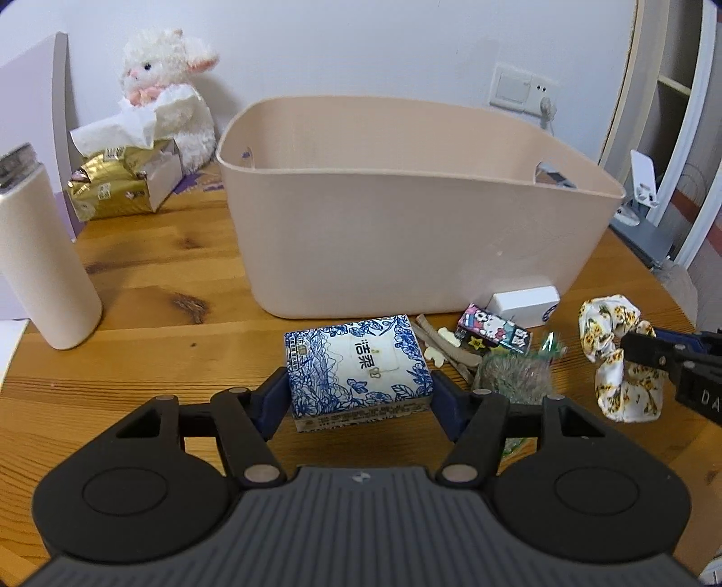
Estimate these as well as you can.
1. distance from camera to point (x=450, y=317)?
About 24.5 cm
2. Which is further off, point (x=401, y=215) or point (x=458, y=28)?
Point (x=458, y=28)
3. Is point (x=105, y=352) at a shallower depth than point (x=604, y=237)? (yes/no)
Yes
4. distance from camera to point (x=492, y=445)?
About 7.0 cm
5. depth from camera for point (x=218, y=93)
About 45.0 cm
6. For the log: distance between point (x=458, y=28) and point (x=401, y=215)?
About 52.6 cm
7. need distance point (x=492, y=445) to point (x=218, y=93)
About 59.4 cm
